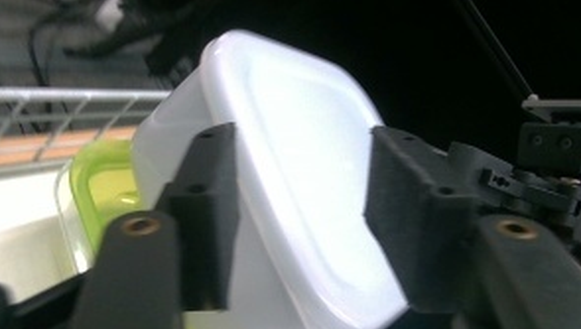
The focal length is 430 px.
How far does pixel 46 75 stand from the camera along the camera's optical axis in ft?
4.143

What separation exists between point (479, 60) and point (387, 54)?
0.779ft

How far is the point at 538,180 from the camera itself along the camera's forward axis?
0.235 meters

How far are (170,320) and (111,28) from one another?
5.695 feet

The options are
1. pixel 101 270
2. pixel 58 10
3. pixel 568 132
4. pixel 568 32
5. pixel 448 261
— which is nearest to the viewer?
pixel 101 270

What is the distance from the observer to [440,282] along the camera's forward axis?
3.45 inches

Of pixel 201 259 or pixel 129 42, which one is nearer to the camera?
pixel 201 259

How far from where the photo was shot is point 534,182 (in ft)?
0.767

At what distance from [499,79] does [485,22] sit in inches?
5.79

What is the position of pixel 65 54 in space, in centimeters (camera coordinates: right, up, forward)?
(-73.2, 35.9, 136.7)

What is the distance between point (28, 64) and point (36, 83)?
69mm

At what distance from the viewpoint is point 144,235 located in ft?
0.236

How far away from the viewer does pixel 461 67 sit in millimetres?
1127

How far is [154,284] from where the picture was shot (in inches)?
2.36

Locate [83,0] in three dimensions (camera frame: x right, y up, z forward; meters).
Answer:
(-0.764, 0.603, 1.551)

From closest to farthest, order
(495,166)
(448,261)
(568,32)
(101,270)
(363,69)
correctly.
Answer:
1. (101,270)
2. (448,261)
3. (495,166)
4. (568,32)
5. (363,69)

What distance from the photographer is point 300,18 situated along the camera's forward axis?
4.255 ft

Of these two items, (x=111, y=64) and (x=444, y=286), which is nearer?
(x=444, y=286)

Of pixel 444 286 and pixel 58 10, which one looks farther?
pixel 58 10

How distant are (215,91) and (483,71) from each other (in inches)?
43.77

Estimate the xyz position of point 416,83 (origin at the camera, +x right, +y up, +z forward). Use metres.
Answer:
(0.342, 0.220, 1.182)

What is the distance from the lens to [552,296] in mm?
59

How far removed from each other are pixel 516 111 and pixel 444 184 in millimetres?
1157
